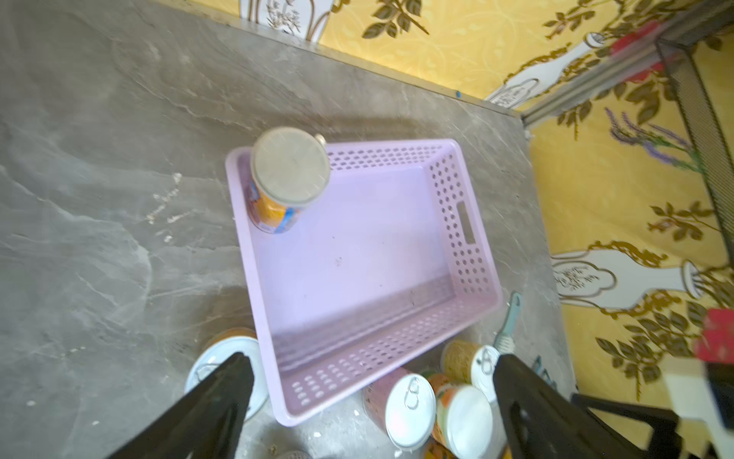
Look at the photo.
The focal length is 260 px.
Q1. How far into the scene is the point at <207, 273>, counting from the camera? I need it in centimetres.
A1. 29.6 cm

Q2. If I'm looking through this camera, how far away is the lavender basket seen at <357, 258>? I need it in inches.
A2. 15.2 in

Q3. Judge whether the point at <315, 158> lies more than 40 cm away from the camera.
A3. no

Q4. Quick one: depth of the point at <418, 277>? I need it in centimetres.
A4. 42.9 cm

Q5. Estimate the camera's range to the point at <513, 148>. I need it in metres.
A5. 0.643 m

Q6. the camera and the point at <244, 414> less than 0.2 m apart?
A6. yes

